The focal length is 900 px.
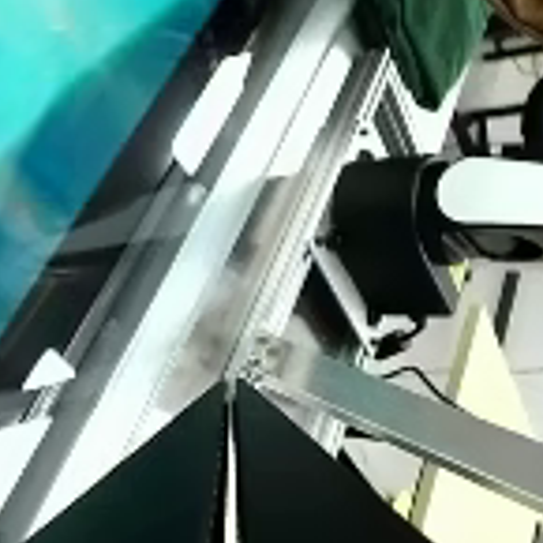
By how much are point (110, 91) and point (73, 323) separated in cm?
14.3

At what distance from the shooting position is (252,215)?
0.668 m

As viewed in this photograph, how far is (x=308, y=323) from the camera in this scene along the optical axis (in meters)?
0.732

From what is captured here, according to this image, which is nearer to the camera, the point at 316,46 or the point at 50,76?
the point at 50,76

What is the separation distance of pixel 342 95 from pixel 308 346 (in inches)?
8.96

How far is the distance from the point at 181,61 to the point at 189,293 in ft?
0.515

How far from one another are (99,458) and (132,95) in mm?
224

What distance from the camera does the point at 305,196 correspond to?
2.369 ft

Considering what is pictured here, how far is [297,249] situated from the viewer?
69.0cm

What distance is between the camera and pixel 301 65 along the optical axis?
729 millimetres

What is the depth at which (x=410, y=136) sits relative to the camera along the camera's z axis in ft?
2.947

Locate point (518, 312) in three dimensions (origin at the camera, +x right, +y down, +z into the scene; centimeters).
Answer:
(88.3, 14.8, 326.9)

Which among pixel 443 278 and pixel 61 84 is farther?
pixel 443 278

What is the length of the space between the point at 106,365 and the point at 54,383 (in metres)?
0.042

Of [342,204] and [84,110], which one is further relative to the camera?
[342,204]

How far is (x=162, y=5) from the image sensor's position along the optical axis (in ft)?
1.925

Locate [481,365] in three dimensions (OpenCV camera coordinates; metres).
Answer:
(0.224, 0.100, 0.975)

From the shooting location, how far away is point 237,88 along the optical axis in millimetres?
663

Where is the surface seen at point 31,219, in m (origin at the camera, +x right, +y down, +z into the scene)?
(-0.131, -0.029, 0.487)

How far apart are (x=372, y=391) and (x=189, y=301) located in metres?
0.133

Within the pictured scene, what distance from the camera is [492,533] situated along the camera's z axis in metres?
1.108
